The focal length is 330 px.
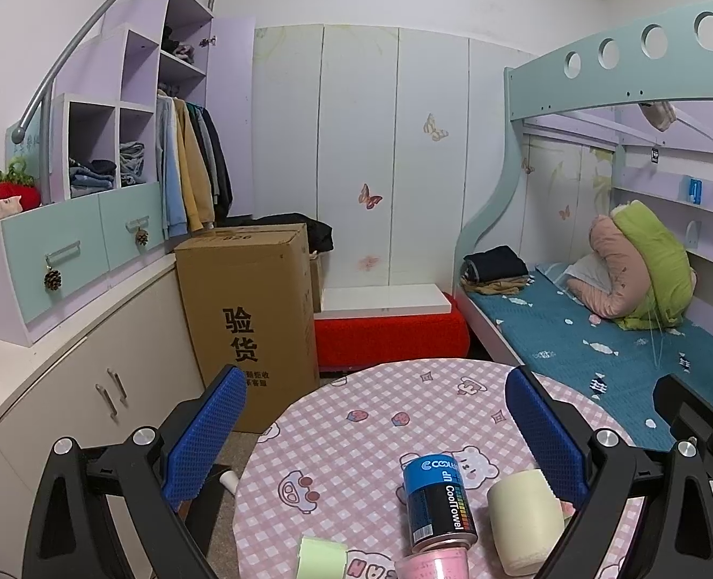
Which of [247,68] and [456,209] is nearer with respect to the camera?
[247,68]

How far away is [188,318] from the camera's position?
1.112 meters

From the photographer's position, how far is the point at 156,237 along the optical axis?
3.474ft

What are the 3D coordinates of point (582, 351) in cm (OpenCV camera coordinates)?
(87.8, 25.4, 105.2)

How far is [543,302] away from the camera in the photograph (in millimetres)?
1488

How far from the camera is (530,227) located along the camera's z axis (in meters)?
1.767

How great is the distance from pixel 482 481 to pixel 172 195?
1269mm

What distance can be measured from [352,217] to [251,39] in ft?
3.727

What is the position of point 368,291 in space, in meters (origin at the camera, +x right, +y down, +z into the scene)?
(0.064, 0.013, 1.791)

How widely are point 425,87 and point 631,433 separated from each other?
1764mm

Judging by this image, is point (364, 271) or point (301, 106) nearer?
point (301, 106)

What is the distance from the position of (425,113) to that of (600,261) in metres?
1.212

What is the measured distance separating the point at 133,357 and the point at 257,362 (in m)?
0.493

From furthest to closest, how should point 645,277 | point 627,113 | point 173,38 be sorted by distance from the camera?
point 627,113
point 173,38
point 645,277

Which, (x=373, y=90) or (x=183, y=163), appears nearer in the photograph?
(x=183, y=163)

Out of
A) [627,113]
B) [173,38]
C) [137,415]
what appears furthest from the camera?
[627,113]

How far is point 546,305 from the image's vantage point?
4.749ft

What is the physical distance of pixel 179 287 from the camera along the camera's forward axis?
3.568 ft

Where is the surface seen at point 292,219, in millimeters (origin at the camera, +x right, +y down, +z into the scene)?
(-322, -350, 1606)

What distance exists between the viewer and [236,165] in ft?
4.987

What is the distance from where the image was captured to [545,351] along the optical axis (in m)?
1.092

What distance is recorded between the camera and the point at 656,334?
1.032m

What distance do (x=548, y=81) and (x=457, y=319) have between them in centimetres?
123.1
